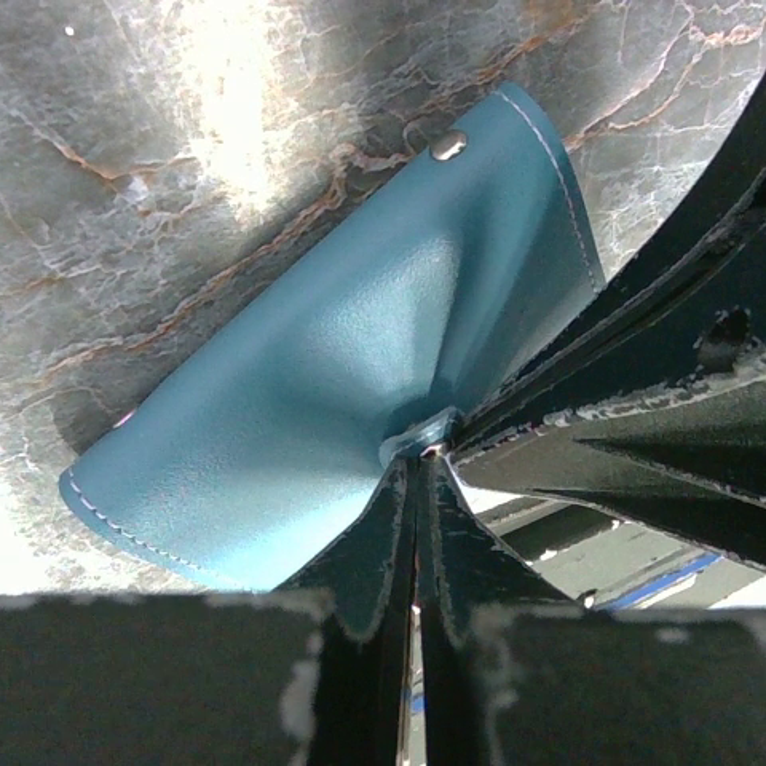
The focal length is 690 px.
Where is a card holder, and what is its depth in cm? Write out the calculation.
Location: (281, 415)
Edge pixels: (144, 557), (571, 168)
Span in pixels = sqrt((571 - 144)^2 + (557 - 168)^2) = 578 px
Actual span ≈ 10.4 cm
Distance = focal length * actual span / span in pixels = 690 * 10.4 / 578 = 12.4 cm
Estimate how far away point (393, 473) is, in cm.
13.2
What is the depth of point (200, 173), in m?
0.109
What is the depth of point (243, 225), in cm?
11.8
